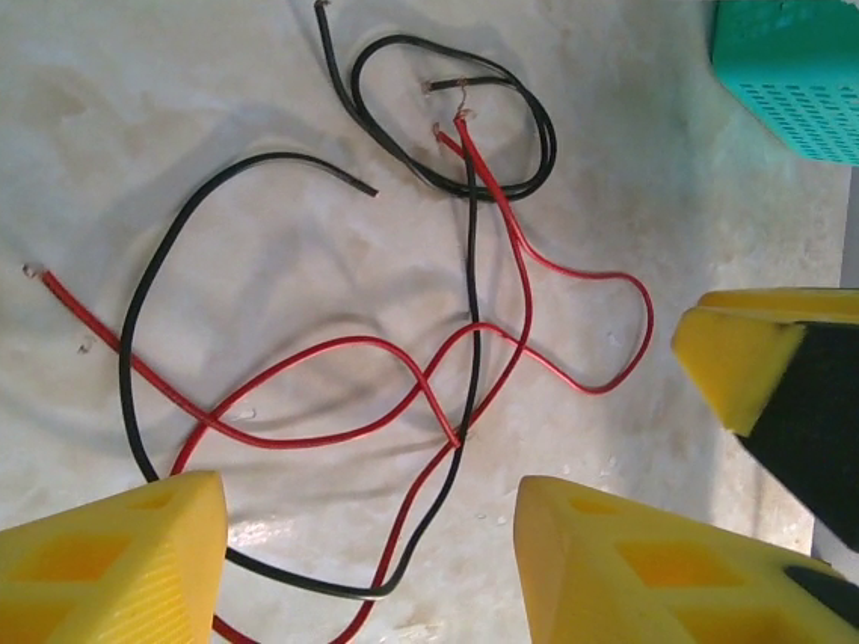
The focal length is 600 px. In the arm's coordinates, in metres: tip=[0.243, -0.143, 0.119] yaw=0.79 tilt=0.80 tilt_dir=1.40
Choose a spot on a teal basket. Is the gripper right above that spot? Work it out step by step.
Teal basket: pixel (784, 55)
Spot straight below the gripper: (137, 392)
Offset right in the image ≈ 0.358 m
Offset up in the image ≈ 0.166 m
Image right, in the arm's axes = (cos(yaw), sin(yaw)) = (cos(0.79), sin(0.79)) = (0.704, 0.710)
Image up, in the arm's axes = (-sin(yaw), cos(yaw)) = (-0.710, 0.704)
Move = offset right × image right + offset up × image up = 0.358 × (0.704, 0.710) + 0.166 × (-0.710, 0.704) = (0.134, 0.371) m
Goal = tip + move = (0.243, -0.143) + (0.134, 0.371) = (0.377, 0.228) m
Length of the move = √(0.134² + 0.371²) = 0.394 m
Lined up (within 0.02 m)? 0.394 ≥ 0.02, so no
